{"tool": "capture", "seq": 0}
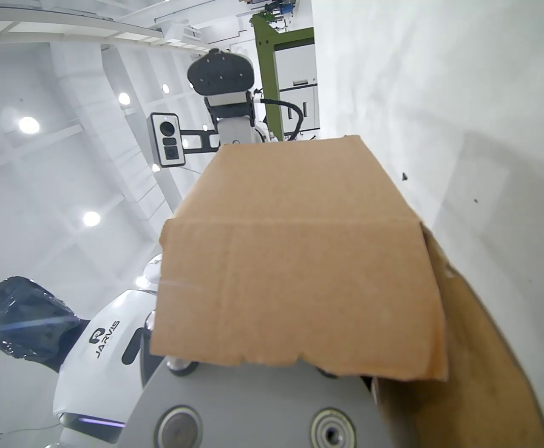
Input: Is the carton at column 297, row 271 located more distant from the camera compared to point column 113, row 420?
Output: No
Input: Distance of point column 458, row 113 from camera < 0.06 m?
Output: No
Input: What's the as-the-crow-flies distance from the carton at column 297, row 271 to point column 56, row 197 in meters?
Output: Approximately 4.94 m
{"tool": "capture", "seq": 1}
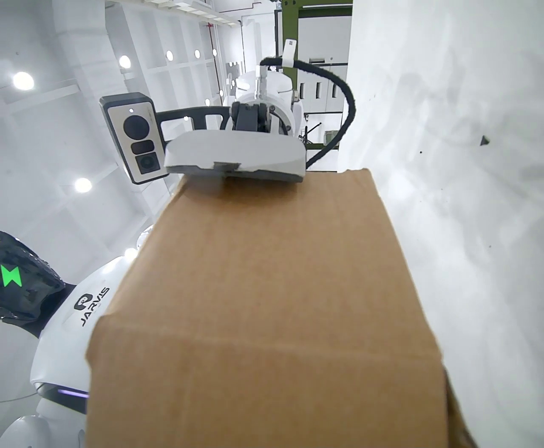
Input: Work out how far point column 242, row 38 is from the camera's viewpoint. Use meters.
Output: Approximately 5.47 m
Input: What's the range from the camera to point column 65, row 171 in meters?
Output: Approximately 3.39 m
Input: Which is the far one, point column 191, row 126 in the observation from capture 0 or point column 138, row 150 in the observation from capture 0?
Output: Point column 191, row 126 in the observation from capture 0
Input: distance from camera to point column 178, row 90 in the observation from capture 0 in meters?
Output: Approximately 5.35 m
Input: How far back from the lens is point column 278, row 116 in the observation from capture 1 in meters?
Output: Approximately 0.20 m
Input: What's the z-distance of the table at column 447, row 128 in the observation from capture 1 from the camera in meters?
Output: Approximately 0.17 m
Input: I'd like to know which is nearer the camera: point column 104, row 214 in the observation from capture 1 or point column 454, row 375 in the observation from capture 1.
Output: Point column 454, row 375 in the observation from capture 1
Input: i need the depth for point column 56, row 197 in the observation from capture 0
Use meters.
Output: Approximately 3.33 m
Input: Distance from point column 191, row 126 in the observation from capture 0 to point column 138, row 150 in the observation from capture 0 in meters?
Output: Approximately 1.94 m
